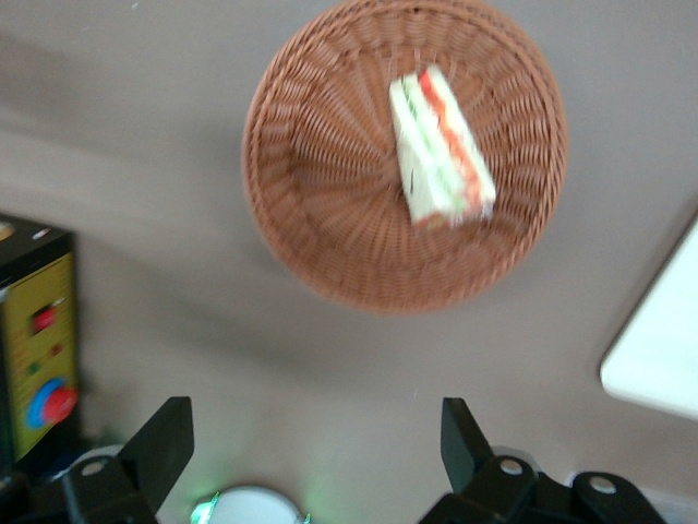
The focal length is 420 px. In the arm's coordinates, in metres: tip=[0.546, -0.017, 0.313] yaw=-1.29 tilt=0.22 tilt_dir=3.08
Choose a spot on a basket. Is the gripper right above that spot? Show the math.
Basket: pixel (323, 188)
Going straight down, the gripper lands at: (360, 210)
Offset right in the picture ~ -0.039 m
Offset up in the picture ~ 0.023 m
Picture right, in the arm's axes = (cos(yaw), sin(yaw)) = (cos(-1.29), sin(-1.29)) = (0.277, -0.961)
Picture up, in the arm's axes = (-sin(yaw), cos(yaw)) = (0.961, 0.277)
Move = offset right * picture right + offset up * picture up = -0.039 * (0.277, -0.961) + 0.023 * (0.961, 0.277) = (0.011, 0.044) m
New position = tip + move = (0.546, -0.017) + (0.011, 0.044) = (0.557, 0.027) m
Distance to move = sqrt(0.011**2 + 0.044**2) = 0.045 m
Lined up (within 0.02 m)? 0.045 >= 0.02, so no
